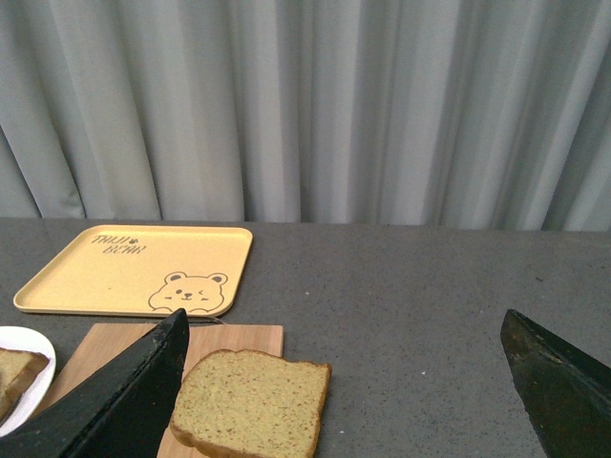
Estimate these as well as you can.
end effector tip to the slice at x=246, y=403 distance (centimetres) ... 30.2
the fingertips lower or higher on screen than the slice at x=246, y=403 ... higher
